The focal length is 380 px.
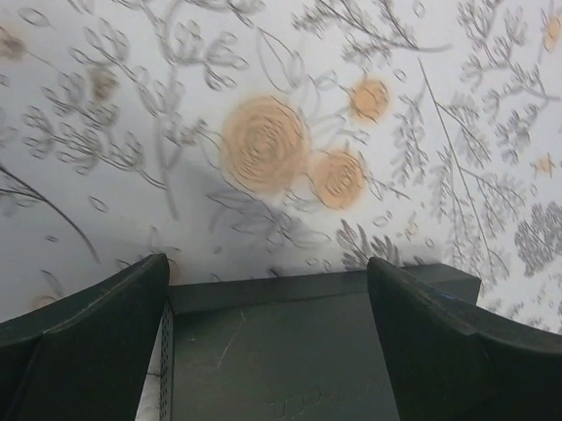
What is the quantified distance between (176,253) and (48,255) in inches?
1.78

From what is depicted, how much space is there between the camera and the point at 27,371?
0.063m

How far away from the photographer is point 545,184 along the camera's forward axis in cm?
25.0

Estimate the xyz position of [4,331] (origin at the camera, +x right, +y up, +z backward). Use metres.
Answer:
(-0.055, -0.024, -0.073)

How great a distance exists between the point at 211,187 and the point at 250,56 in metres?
0.053

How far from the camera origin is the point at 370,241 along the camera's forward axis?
0.195 m

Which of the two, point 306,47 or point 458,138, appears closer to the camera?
point 306,47

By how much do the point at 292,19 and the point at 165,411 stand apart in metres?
0.161

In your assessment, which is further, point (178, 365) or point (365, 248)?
point (365, 248)

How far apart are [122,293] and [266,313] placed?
0.194 ft

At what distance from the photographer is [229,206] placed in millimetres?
158

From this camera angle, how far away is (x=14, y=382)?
60mm

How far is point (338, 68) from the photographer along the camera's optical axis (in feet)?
0.546

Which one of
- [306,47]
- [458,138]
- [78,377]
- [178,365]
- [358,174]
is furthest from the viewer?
[458,138]

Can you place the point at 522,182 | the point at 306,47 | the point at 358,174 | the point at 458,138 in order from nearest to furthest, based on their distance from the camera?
the point at 306,47, the point at 358,174, the point at 458,138, the point at 522,182

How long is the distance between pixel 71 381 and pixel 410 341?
0.084 meters

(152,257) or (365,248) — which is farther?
(365,248)

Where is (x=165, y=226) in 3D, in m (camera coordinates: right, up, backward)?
(-0.045, -0.006, -0.148)

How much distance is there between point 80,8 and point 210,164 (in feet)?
0.218

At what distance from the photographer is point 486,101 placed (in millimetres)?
210

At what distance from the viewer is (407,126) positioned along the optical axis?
0.190 metres

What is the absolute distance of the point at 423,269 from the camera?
0.210m

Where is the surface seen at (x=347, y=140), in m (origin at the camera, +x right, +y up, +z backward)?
(0.030, 0.032, -0.176)
